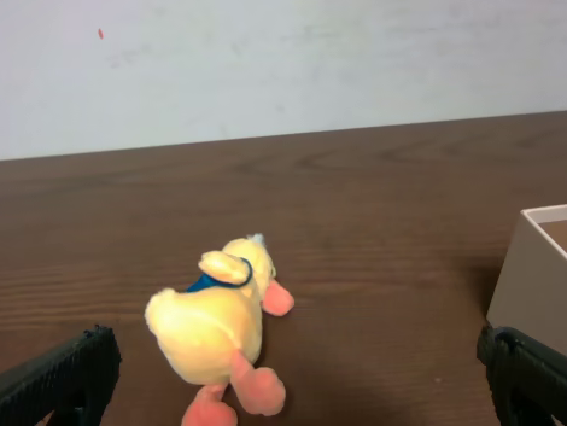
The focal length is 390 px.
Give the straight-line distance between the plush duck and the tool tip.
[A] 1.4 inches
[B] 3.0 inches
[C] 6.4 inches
C
